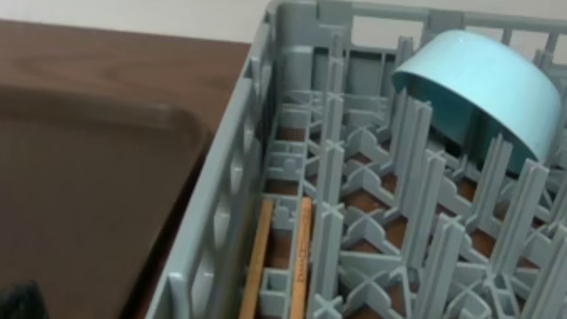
From the camera, how far is the spot at pixel (196, 77), in inches? Digits only. 21.0
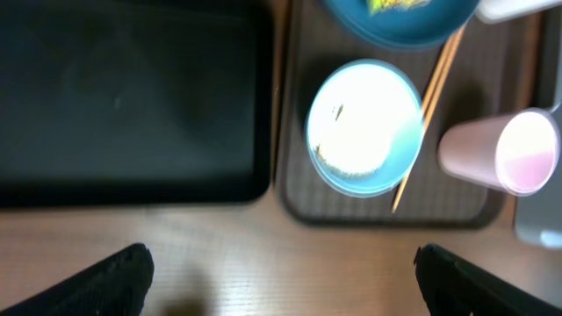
From the camera, how far is the spot at pixel (500, 148), in inches? Digits only. 10.1
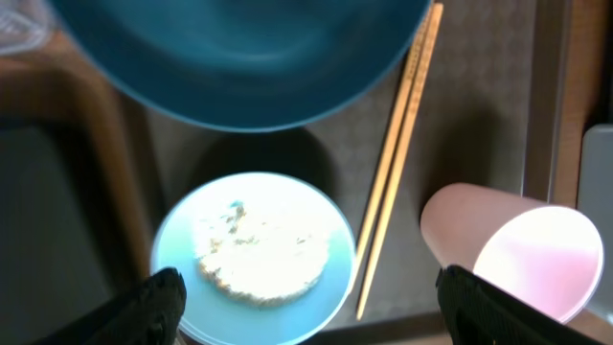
From the camera, how far is the spot at pixel (193, 270), in inches? Digits only. 8.4
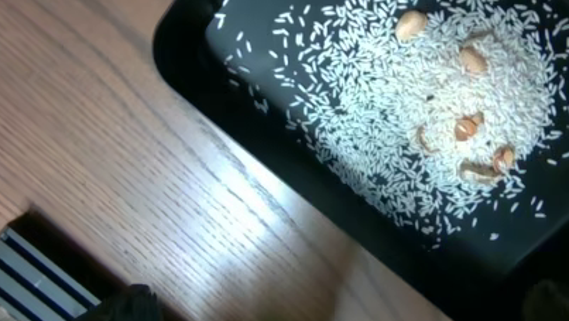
From the camera, how far is the spot at pixel (34, 123), in inches? Digits only. 12.9
